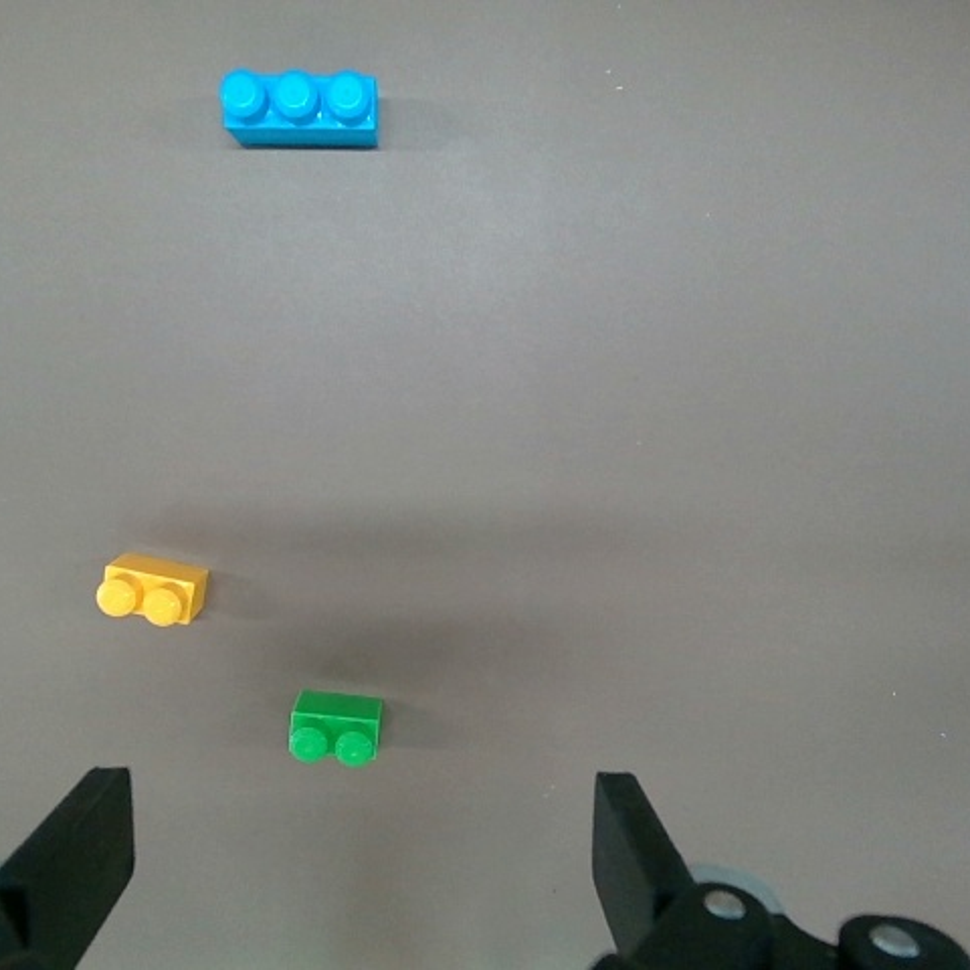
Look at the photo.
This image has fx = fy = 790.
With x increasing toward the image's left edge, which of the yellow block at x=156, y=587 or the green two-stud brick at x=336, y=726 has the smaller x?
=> the green two-stud brick
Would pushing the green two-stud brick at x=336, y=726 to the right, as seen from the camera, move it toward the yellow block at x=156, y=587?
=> no
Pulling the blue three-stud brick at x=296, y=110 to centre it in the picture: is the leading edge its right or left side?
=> right
